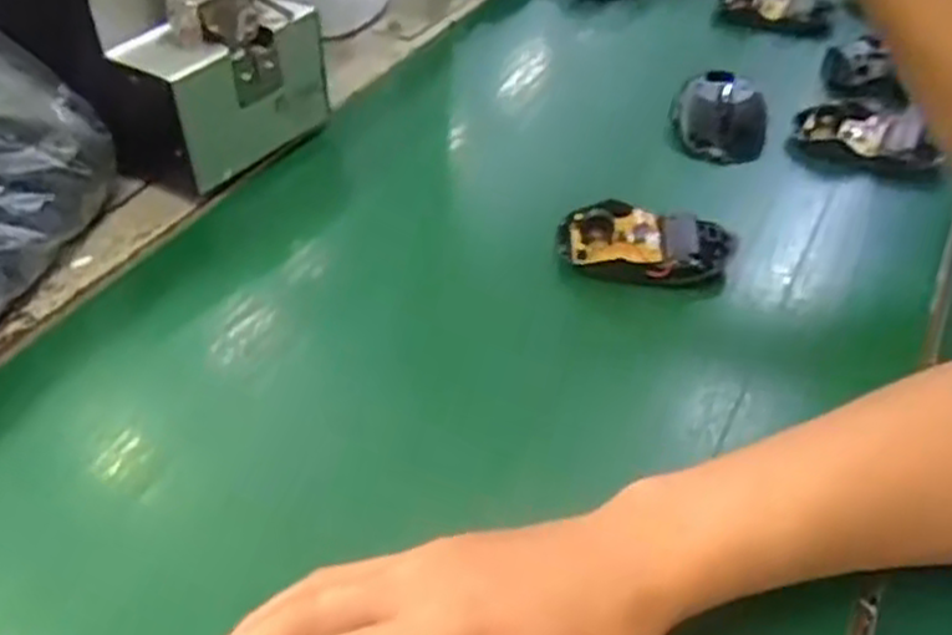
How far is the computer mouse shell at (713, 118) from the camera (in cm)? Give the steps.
Endpoints: (670, 116), (768, 116)
Physical size ~ 6.6 cm
Apparent size = 768 - 670 = 98 px
Focal length ~ 880 px
Distance from the camera = focal length * physical size / apparent size = 880 * 6.6 / 98 = 59.3 cm
